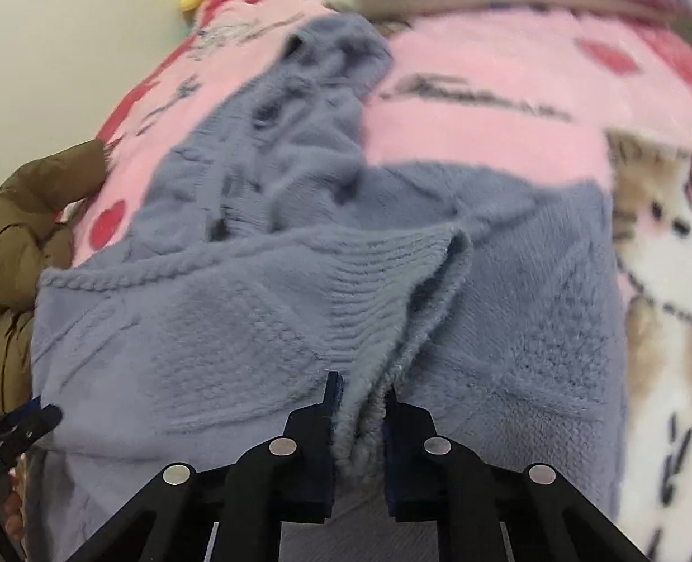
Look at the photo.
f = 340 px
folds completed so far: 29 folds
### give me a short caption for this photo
gripper folding a knit sweater

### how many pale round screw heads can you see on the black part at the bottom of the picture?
there are four of them.

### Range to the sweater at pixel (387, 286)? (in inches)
Somewhere near 5.3 inches.

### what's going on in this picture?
a black gripper is pinching a greyish-lilac knit sweater that's lying partly folded on a pink and white printed blanket, with something brown and puffy off to the left.

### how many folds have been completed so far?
29 folds have been completed so far.

